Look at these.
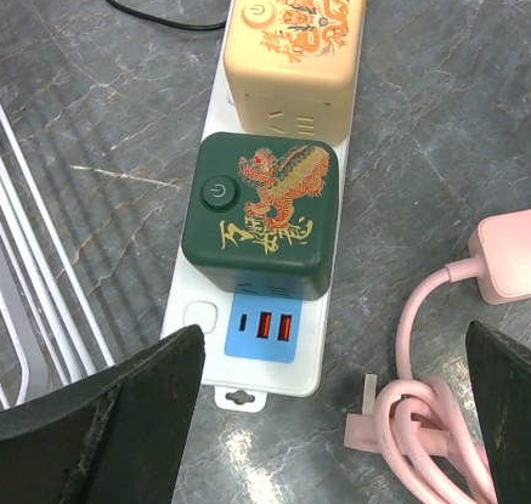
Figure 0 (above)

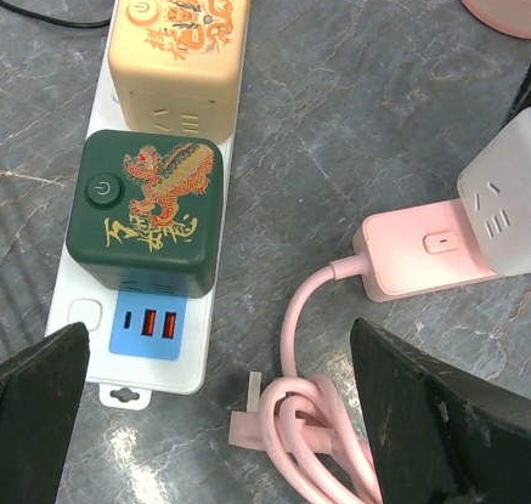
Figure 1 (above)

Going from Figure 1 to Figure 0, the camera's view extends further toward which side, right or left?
Left.
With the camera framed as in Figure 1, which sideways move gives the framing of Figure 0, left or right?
Left.
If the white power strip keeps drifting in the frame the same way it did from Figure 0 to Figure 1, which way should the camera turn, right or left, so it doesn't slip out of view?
Left.
